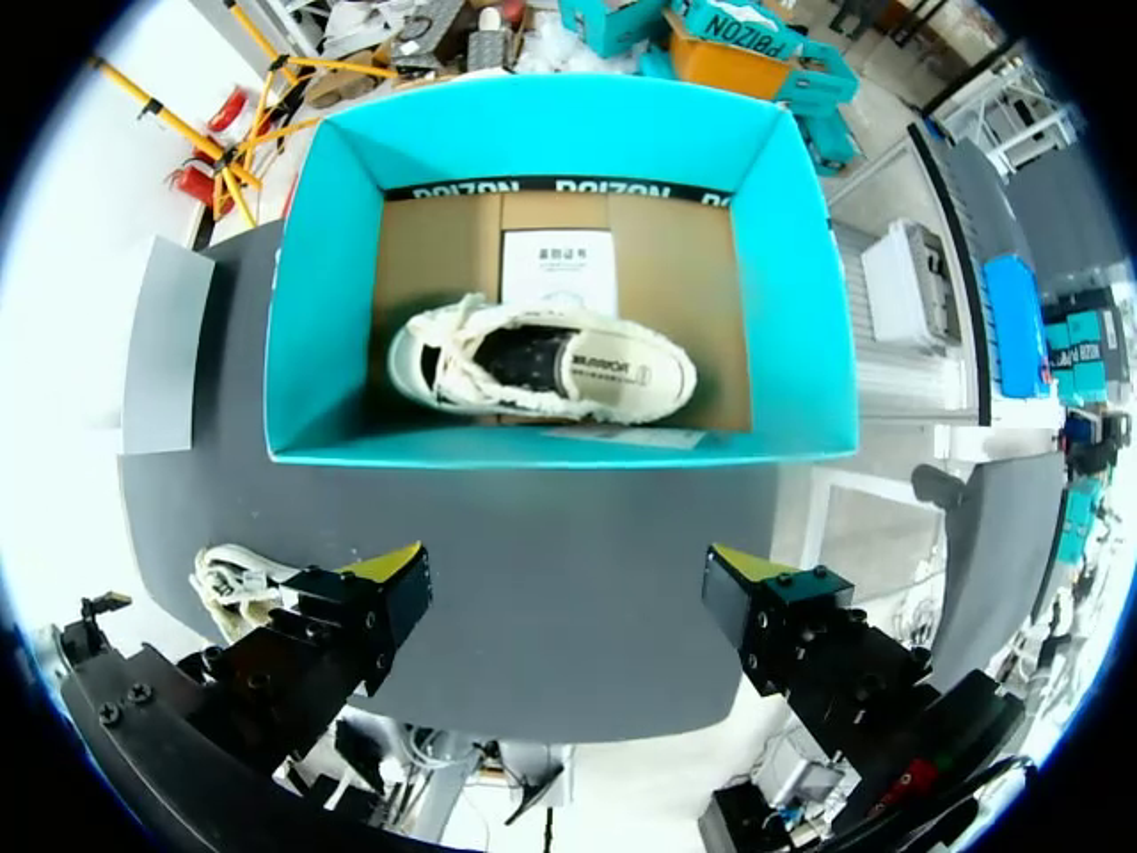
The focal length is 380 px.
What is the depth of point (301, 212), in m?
0.199
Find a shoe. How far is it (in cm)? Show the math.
Pixel: (546, 359)
Edges: (539, 417), (545, 305)
Size in the image = √((545 - 539)² + (417 - 305)²) = 112 px
True size ≈ 8.3 cm
Depth = focal length · true size / size in the image = 380 · 8.3 / 112 = 28.2 cm
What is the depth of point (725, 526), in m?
0.354
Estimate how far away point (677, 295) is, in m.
0.347
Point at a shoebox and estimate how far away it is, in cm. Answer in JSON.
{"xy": [409, 208], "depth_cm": 33.8}
